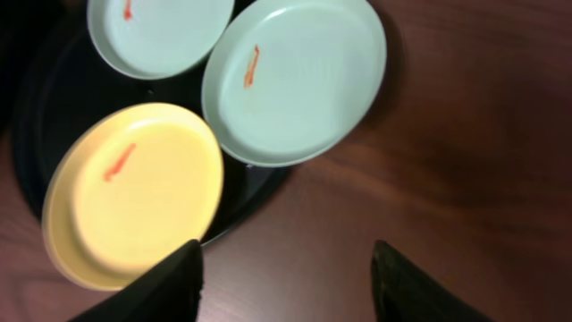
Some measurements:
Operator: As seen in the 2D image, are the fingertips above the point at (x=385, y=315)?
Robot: Yes.
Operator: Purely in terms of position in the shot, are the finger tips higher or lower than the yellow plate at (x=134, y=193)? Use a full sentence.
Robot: In the shot, the finger tips appear lower than the yellow plate at (x=134, y=193).
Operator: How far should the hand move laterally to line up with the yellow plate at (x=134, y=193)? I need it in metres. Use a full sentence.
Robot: To line the gripper up with the yellow plate at (x=134, y=193), it needs to move 0.156 metres to the left.
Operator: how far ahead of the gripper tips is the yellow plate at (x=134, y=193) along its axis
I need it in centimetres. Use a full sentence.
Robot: The fingertips would come level with the yellow plate at (x=134, y=193) after a forward move of 18.6 centimetres.
